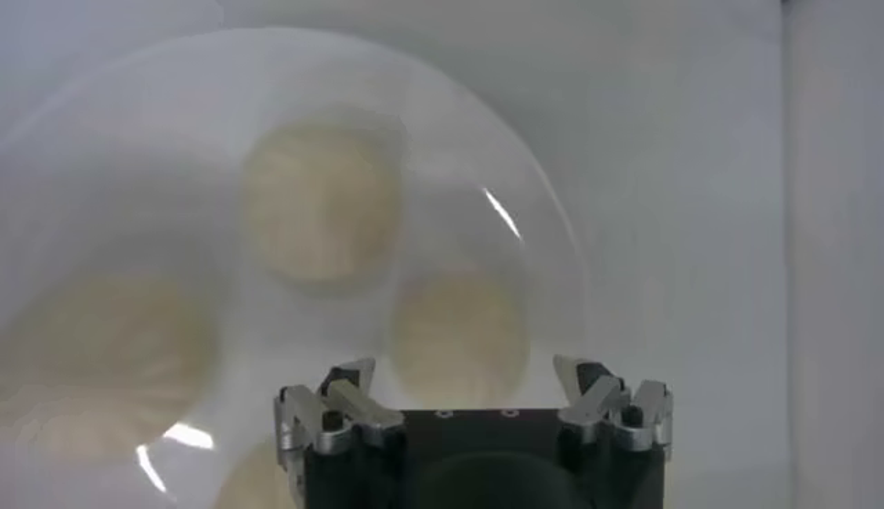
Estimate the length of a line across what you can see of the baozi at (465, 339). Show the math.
Real size: about 8.4 cm
Edge pixels: (392, 343), (528, 336)
Apparent size = sqrt((528 - 392)^2 + (343 - 336)^2) = 136 px
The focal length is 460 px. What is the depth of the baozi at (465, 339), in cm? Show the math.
Depth = focal length * real size / apparent size = 460 * 8.4 / 136 = 28.4 cm
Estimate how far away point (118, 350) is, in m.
0.21
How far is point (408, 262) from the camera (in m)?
0.26
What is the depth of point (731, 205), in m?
0.34
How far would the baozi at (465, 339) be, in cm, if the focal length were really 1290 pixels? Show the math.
Depth = focal length * real size / apparent size = 1290 * 8.4 / 136 = 79.7 cm
